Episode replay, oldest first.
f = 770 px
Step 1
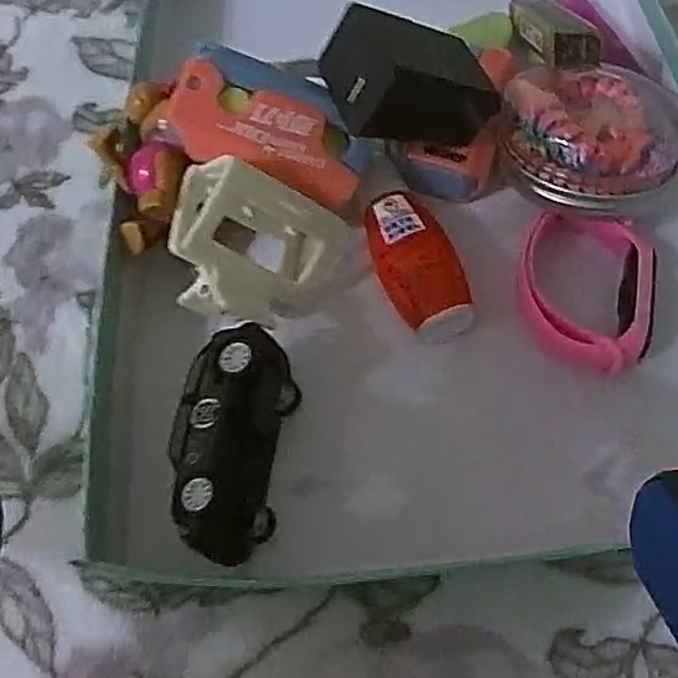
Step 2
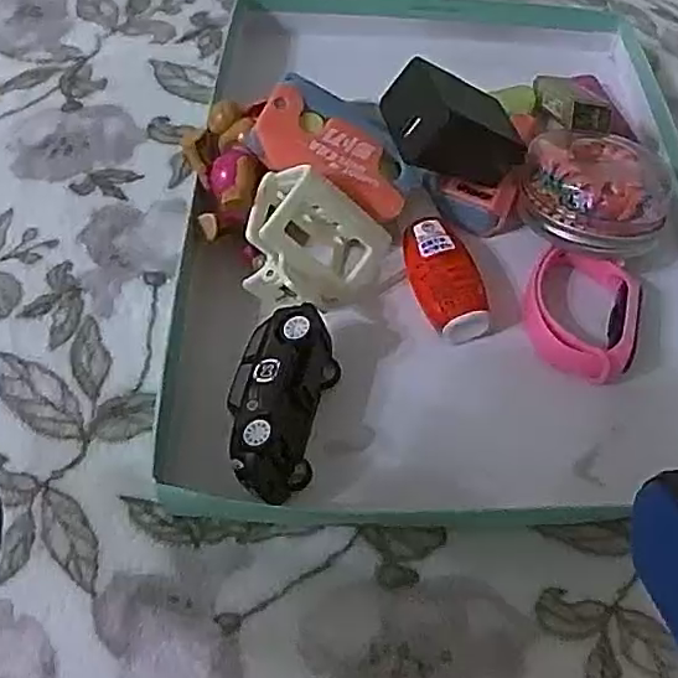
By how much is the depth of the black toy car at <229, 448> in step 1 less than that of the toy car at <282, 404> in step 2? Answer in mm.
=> 42 millimeters.
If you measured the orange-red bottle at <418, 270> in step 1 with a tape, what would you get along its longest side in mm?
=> 56 millimeters.
